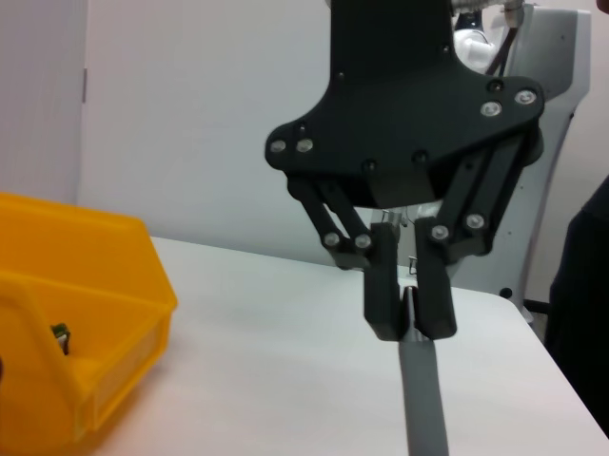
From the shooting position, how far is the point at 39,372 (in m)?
0.321

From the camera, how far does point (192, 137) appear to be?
76.3 centimetres

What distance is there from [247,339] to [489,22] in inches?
77.94

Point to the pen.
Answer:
(421, 398)

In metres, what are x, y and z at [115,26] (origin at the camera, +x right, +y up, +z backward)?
(-0.229, 0.258, -0.736)

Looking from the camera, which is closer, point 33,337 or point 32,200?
point 33,337

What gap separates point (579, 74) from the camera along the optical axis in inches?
76.33

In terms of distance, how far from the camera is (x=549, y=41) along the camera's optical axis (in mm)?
1883

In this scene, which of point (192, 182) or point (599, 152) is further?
point (599, 152)

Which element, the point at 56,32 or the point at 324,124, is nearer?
the point at 324,124

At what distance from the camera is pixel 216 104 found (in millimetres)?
749

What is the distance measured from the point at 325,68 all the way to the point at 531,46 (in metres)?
1.381

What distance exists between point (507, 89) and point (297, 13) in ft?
1.906

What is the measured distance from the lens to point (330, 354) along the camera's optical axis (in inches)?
20.94

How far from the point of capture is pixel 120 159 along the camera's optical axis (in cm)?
77.9

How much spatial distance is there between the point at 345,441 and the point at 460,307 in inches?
13.01

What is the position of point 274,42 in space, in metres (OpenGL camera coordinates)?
(-0.029, 0.234, -0.724)

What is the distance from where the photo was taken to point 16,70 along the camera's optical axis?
0.609m
